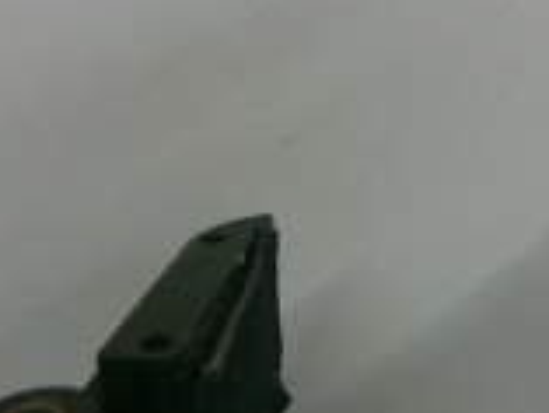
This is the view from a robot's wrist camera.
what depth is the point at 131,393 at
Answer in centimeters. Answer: I'd say 7 cm.
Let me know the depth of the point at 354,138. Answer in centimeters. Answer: 13 cm from the camera.
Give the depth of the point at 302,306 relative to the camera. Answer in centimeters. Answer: About 12 cm.
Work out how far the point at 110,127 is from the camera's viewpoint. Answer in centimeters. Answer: That's 14 cm.
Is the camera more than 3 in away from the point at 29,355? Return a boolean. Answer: true
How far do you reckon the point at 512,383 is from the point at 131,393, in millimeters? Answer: 69 mm
